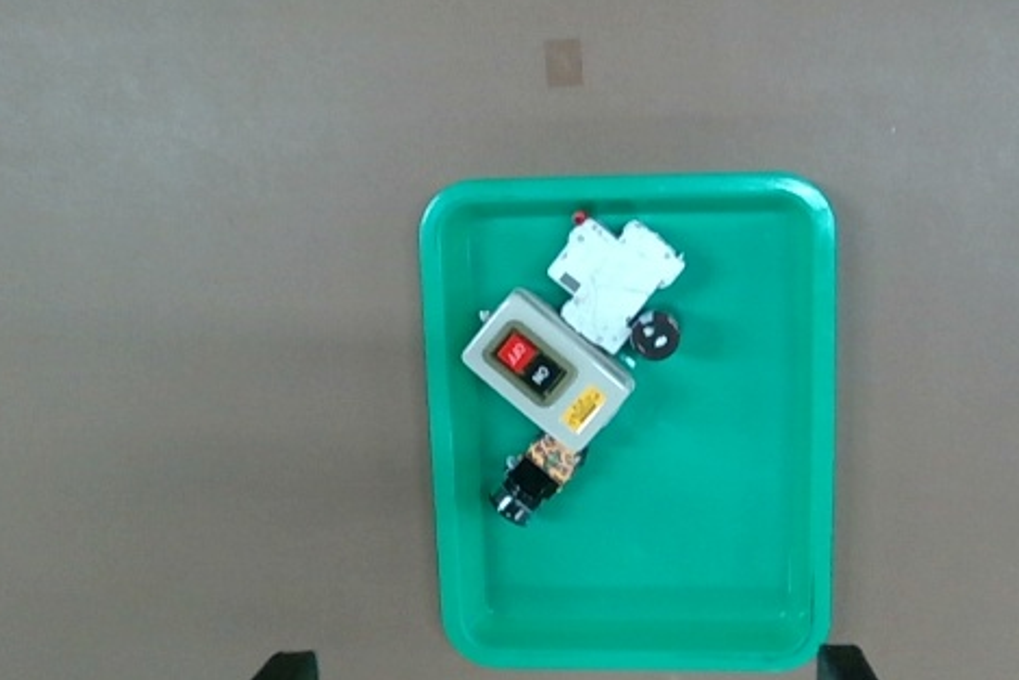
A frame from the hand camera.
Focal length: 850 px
Q: check: width of the green tray < 16 cm?
A: nope
